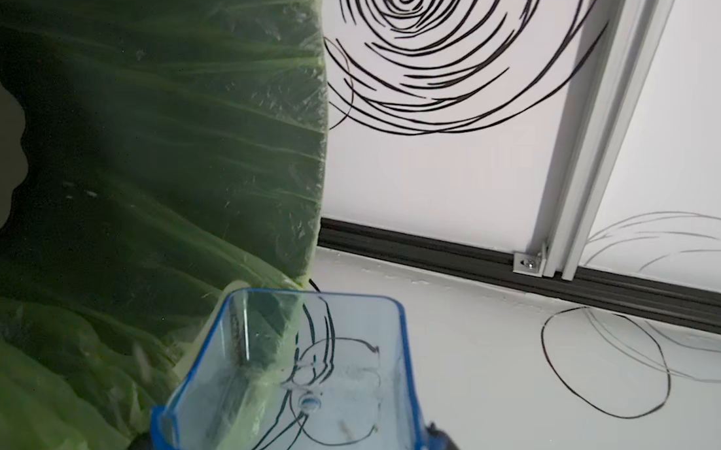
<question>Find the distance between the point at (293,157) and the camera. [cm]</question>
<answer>23.2</answer>
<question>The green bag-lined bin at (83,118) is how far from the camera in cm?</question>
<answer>24.4</answer>
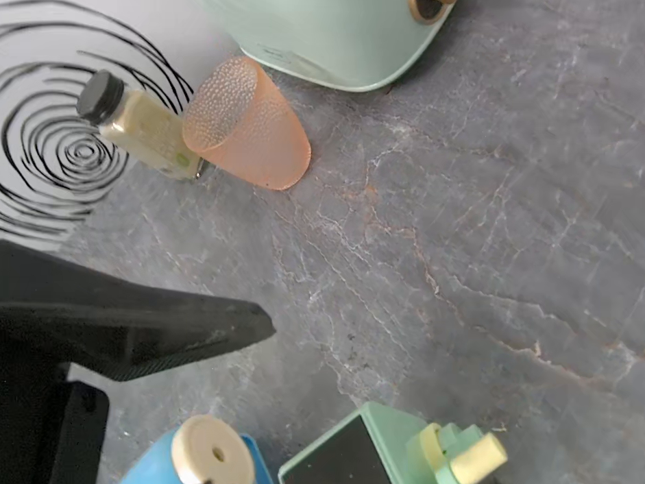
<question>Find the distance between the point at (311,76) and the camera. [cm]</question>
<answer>36.9</answer>
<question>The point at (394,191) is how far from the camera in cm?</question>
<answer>31.5</answer>
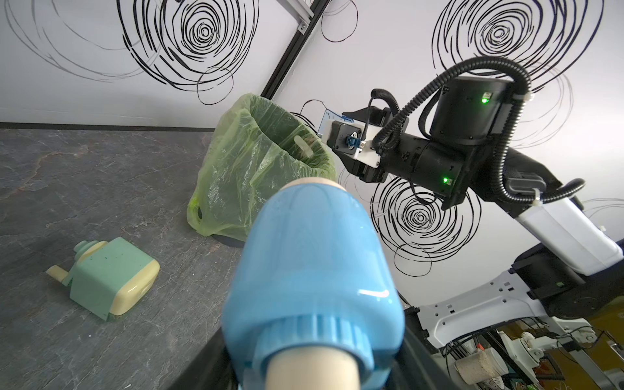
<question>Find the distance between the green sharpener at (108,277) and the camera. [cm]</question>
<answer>24.0</answer>
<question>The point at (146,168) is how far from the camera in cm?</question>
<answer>45.4</answer>
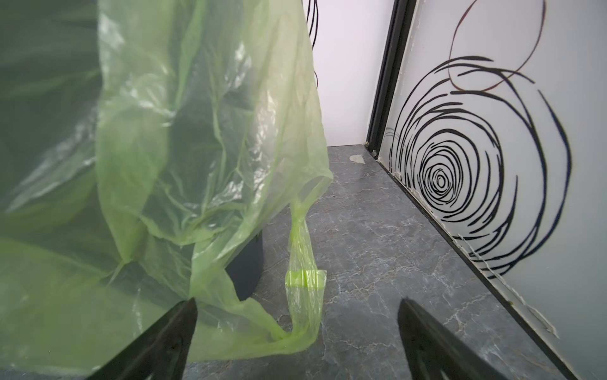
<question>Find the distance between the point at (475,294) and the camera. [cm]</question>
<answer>23.1</answer>
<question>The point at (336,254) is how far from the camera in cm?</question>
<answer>27.1</answer>
